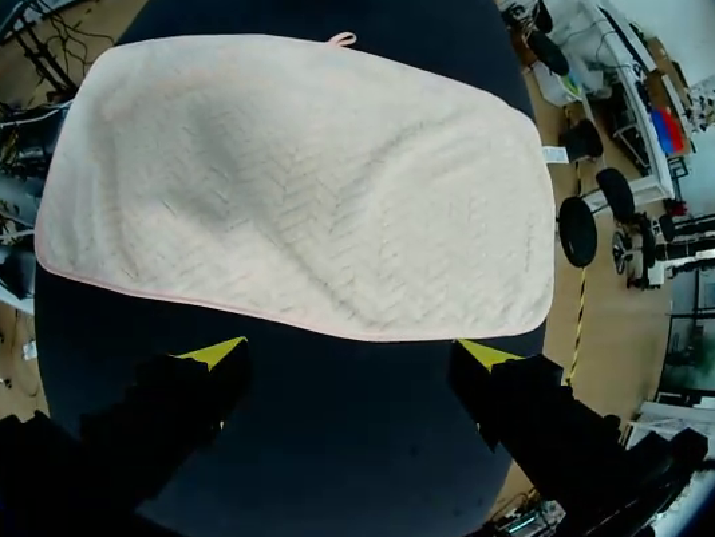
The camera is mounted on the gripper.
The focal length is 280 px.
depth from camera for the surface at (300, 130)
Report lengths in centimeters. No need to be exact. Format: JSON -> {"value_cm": 26}
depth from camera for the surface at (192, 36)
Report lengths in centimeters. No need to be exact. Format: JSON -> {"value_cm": 22}
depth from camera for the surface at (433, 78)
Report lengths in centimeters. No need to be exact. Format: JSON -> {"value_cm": 30}
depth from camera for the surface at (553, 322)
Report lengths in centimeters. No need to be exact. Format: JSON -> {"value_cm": 121}
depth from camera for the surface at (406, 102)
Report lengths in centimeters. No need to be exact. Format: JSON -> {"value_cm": 29}
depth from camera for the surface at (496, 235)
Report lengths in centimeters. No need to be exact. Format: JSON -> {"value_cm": 31}
